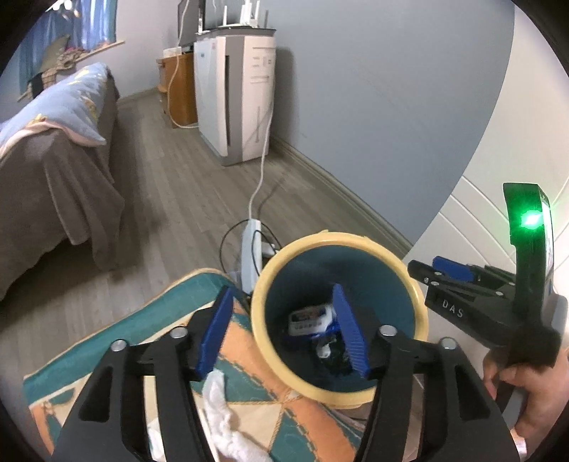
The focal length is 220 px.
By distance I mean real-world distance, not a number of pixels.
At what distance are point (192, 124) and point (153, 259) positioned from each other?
1031mm

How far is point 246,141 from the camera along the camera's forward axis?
86.3 centimetres

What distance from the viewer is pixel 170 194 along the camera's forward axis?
756mm

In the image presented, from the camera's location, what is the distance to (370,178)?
0.650 m

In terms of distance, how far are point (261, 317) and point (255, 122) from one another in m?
0.809

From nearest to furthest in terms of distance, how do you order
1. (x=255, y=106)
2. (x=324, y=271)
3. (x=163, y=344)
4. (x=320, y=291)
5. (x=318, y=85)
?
1. (x=163, y=344)
2. (x=324, y=271)
3. (x=320, y=291)
4. (x=318, y=85)
5. (x=255, y=106)

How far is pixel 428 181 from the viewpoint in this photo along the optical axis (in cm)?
48.4

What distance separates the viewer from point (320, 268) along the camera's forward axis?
14.97 inches

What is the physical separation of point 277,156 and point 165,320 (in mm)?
892

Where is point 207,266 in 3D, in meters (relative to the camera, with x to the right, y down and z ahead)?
(-0.218, 0.087, 0.582)

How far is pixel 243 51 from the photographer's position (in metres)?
0.556

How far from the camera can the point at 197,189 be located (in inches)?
31.07

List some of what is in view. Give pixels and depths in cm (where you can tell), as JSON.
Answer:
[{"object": "white power strip", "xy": [251, 245]}, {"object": "air purifier", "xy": [237, 96], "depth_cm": 68.8}, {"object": "covered sofa", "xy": [53, 167]}, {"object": "blue snack wrapper", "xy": [309, 320]}, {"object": "crumpled black bag", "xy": [336, 359]}]

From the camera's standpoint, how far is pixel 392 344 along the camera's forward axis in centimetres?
6.2

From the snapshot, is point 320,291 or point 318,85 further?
point 318,85

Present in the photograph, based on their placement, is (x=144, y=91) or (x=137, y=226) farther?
(x=144, y=91)

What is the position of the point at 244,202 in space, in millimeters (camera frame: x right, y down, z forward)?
(-143, -115, 762)

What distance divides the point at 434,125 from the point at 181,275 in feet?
2.545
